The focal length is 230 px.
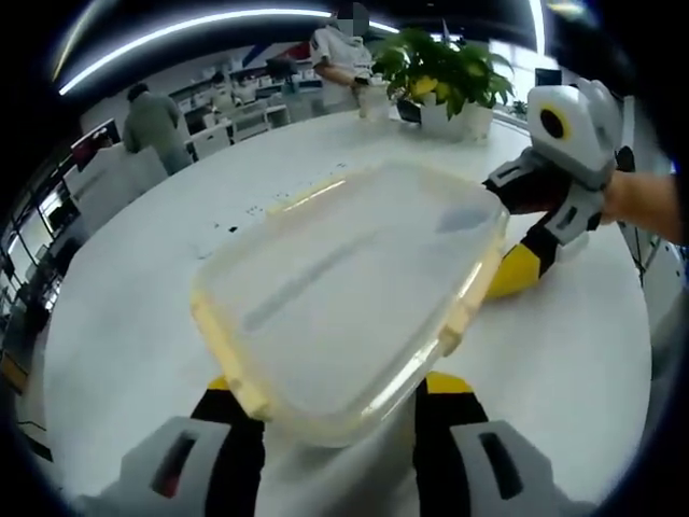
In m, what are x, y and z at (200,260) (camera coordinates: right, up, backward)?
(-0.155, 0.008, -0.218)

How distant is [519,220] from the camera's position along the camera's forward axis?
217 millimetres

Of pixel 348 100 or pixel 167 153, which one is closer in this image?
pixel 348 100

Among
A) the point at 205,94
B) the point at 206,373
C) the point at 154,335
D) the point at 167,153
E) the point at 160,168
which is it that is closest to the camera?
the point at 206,373

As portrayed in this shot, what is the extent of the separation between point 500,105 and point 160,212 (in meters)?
4.934

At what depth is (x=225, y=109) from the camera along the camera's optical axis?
2.781m

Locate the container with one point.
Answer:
(349, 287)

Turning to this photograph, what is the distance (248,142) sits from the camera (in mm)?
643

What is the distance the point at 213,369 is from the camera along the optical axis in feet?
0.430

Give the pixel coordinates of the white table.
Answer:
(140, 291)

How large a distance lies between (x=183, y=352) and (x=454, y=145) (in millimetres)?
607

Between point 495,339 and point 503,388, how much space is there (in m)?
0.036

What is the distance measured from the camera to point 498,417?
8.9 centimetres

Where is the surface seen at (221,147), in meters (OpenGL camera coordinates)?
(-1.349, 1.359, -2.045)

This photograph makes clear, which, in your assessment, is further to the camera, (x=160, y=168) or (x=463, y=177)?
(x=160, y=168)

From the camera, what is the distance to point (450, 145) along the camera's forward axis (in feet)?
1.403

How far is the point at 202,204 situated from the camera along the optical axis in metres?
0.324

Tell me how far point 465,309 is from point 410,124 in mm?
747

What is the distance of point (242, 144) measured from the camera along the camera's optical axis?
2.080 ft

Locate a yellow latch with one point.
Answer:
(229, 361)
